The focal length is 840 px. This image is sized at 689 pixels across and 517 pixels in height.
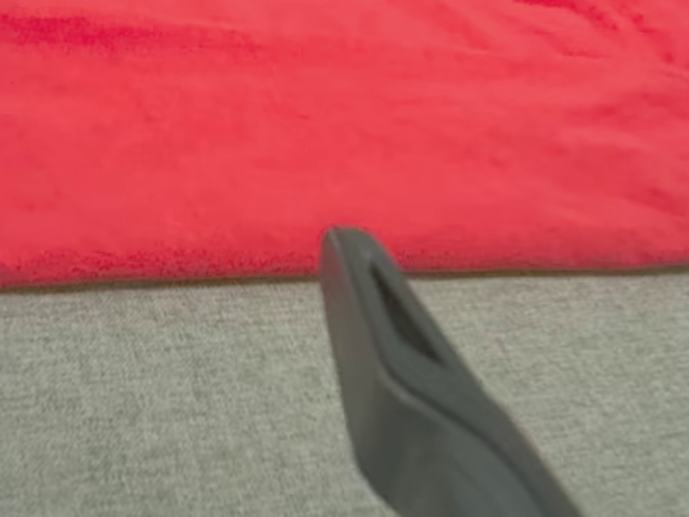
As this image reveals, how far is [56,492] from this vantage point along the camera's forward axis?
0.481ft

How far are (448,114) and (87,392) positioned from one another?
5.20 inches

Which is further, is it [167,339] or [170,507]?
[167,339]

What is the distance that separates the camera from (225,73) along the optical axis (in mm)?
232

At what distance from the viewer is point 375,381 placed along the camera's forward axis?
84 mm

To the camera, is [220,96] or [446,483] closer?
[446,483]

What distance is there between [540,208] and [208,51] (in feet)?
0.322

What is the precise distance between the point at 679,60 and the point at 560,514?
0.283m

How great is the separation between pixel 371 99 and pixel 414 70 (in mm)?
22

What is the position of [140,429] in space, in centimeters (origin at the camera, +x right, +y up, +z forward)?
(-3.9, -3.4, 16.1)

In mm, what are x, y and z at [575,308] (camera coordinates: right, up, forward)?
(54, -11, 222)

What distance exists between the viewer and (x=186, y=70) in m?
0.228

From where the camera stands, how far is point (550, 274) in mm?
227

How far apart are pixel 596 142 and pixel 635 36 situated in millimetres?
100

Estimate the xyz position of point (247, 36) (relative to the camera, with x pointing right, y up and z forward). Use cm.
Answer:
(-2.8, 6.6, 24.1)

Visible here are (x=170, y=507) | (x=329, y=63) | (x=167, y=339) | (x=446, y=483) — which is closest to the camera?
(x=446, y=483)

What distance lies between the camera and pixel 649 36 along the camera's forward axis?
1.088 feet

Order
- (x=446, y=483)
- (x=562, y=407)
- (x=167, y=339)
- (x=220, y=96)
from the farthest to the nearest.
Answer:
(x=220, y=96), (x=562, y=407), (x=167, y=339), (x=446, y=483)

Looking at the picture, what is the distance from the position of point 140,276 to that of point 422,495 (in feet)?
0.374

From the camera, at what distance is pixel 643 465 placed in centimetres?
19.9

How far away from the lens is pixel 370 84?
0.808 ft

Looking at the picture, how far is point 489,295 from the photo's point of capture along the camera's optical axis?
0.215 metres

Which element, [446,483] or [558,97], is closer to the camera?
[446,483]
